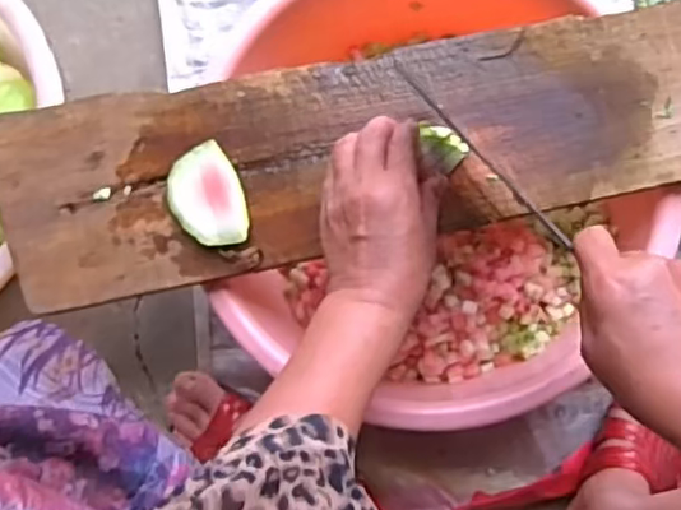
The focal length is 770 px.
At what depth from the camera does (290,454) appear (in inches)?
15.58

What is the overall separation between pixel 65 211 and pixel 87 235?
1.09 inches

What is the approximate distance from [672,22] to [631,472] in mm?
368

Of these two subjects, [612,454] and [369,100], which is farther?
[612,454]

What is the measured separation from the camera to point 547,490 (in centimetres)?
68.0

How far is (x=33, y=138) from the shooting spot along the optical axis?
624 mm

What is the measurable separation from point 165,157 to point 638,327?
0.382 meters

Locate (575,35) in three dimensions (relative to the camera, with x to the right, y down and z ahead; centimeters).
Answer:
(17.9, -16.7, 57.0)

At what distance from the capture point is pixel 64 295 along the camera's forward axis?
609 millimetres

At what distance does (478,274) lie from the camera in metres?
0.603

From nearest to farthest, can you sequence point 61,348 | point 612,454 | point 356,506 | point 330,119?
point 356,506, point 61,348, point 330,119, point 612,454

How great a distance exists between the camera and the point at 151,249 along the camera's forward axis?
1.973 feet

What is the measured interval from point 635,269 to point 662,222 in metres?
0.215

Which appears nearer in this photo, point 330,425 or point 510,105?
point 330,425

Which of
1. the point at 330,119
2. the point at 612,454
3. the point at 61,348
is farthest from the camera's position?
the point at 612,454

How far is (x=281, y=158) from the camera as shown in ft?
1.940

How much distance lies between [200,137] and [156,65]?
0.767 ft

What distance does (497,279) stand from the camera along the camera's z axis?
1.987ft

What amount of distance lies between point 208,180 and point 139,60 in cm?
28.0

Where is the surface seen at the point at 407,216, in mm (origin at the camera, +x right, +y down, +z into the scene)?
(43, -25, 491)

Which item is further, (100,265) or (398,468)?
(398,468)

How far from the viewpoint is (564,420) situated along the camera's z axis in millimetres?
710

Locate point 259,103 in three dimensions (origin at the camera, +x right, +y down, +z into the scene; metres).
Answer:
(-0.062, -0.117, 0.596)
